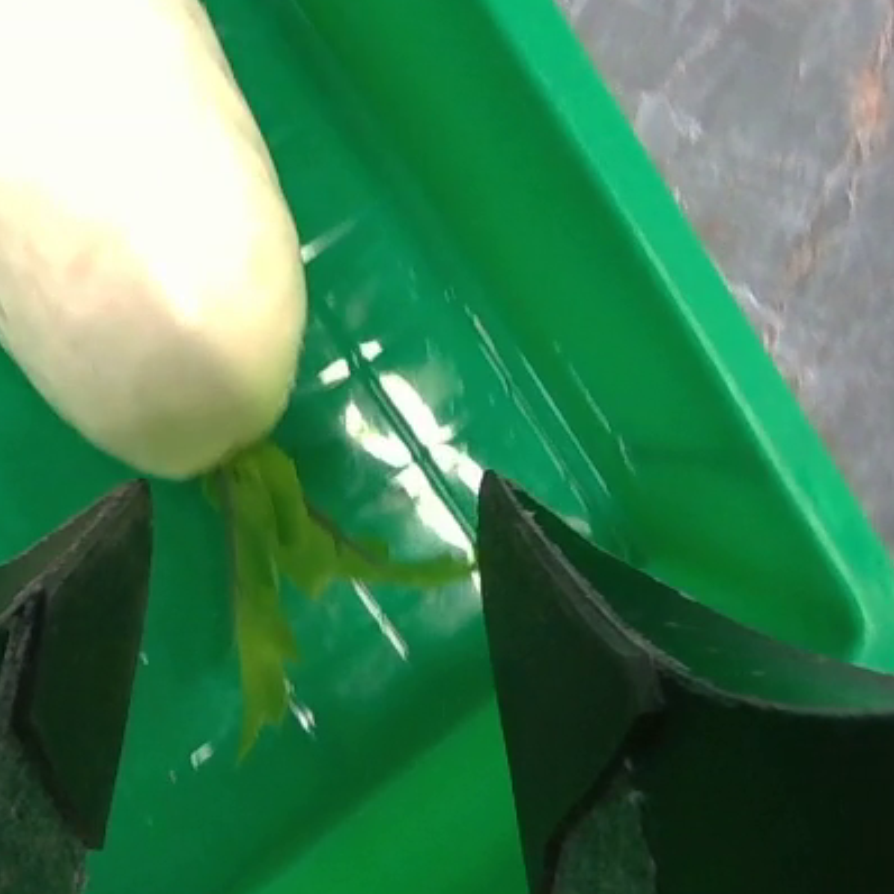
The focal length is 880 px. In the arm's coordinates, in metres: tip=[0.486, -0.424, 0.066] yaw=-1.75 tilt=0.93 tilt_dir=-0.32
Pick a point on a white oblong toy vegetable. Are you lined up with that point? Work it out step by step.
White oblong toy vegetable: pixel (64, 185)
Where the gripper would land, going straight down: (301, 496)
Offset right in the image ≈ -0.040 m
Offset up in the image ≈ 0.052 m
Image right, in the arm's axes = (cos(yaw), sin(yaw)) = (cos(-1.75), sin(-1.75)) = (-0.178, -0.984)
Image up, in the arm's axes = (-sin(yaw), cos(yaw)) = (0.984, -0.178)
Move = offset right × image right + offset up × image up = -0.040 × (-0.178, -0.984) + 0.052 × (0.984, -0.178) = (0.058, 0.030) m
Target = tip + move = (0.486, -0.424) + (0.058, 0.030) = (0.544, -0.394) m
Distance to move = √(0.058² + 0.030²) = 0.065 m
Lined up (within 0.02 m)? 0.065 ≥ 0.02, so no
